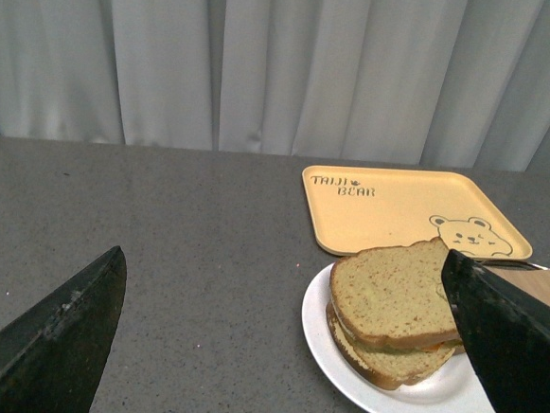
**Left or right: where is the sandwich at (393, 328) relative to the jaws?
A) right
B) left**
A

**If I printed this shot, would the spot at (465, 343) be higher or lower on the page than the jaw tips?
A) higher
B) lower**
B

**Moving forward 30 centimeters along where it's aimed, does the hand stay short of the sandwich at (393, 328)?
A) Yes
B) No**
B

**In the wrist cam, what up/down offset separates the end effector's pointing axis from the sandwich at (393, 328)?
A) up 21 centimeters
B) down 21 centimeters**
B

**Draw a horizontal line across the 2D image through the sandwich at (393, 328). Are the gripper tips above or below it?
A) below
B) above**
B

